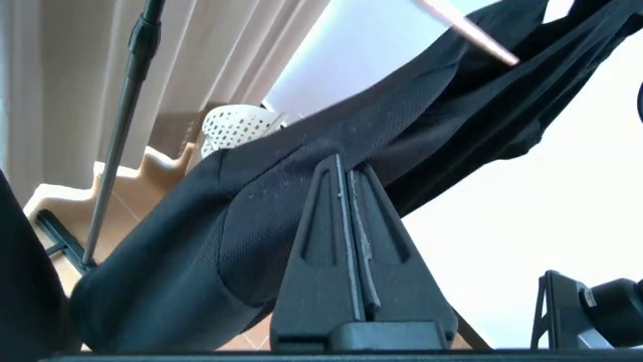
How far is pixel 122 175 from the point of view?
3.758 feet

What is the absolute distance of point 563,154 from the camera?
1.123 m

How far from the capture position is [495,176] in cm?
126.3

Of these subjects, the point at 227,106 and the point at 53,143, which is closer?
the point at 53,143

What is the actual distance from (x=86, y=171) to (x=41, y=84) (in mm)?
345

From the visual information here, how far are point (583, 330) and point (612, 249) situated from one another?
3.249 feet

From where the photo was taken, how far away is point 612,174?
1079 millimetres

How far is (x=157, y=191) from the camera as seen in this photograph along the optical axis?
47.18 inches

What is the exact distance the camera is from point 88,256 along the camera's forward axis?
0.866 meters

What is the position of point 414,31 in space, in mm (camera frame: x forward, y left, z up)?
(1226, -363, 565)

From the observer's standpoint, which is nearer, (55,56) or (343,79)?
(55,56)

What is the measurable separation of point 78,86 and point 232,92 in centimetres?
54.1

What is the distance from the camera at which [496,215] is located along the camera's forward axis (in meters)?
1.316

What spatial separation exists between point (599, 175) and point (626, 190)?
0.092m

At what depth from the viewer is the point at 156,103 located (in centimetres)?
92.0

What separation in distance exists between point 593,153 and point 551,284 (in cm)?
82.1

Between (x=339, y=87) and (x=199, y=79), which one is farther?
(x=339, y=87)

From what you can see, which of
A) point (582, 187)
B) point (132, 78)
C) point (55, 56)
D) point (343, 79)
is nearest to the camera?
point (132, 78)

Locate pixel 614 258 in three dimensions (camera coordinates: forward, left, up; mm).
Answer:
(1173, -1077, -283)

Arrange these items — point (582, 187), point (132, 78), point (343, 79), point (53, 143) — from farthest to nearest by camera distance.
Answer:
point (343, 79) > point (582, 187) > point (53, 143) > point (132, 78)

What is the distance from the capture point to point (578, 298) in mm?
496

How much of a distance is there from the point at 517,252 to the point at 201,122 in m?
1.348

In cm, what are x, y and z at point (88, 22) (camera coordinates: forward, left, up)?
(61.1, 43.4, 30.0)
